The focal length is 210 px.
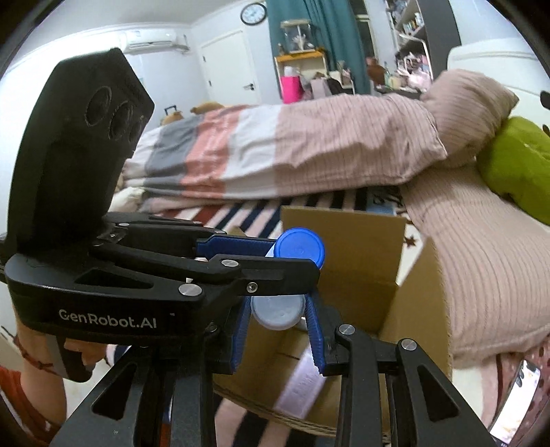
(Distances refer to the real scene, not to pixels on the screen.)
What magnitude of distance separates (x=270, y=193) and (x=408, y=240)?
361mm

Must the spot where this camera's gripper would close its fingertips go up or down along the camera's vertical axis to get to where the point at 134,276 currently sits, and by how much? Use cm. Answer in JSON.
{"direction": "up", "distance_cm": 2.2}

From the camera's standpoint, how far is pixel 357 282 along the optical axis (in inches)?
8.20

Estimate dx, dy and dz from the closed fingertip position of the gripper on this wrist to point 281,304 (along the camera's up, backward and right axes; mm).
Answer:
(-1, 21, 3)

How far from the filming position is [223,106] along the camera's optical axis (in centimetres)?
75.5

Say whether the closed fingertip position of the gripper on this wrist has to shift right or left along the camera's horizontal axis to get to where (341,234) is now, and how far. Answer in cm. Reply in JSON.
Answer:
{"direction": "right", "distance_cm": 6.5}

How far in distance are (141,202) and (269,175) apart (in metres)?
0.511

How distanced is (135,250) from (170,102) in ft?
10.481

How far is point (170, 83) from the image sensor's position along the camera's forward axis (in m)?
2.170

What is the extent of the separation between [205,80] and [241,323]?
12.629 ft

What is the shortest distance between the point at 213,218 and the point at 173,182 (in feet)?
0.691

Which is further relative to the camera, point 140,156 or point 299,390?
point 140,156

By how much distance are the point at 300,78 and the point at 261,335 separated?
2.810m

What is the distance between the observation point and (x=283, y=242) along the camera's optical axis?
0.122 meters

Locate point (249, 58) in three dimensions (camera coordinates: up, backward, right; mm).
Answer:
(2571, -2296, -361)

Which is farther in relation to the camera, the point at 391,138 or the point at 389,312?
the point at 391,138

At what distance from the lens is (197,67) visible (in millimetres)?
2474

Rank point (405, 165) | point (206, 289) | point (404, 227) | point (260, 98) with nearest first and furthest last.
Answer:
point (206, 289) < point (404, 227) < point (405, 165) < point (260, 98)

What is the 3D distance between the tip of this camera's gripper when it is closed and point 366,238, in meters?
0.112

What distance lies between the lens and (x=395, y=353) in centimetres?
6.4

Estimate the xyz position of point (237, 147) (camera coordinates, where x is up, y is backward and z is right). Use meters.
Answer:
(0.253, -0.575, -0.109)

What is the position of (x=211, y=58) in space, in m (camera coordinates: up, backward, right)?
(2.826, -2.412, -1.015)

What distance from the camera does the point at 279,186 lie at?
0.535m

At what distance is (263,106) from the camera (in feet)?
2.169

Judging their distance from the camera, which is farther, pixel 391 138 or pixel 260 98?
pixel 260 98

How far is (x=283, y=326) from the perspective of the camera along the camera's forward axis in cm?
10.6

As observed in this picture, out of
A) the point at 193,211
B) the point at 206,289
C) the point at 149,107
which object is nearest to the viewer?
the point at 206,289
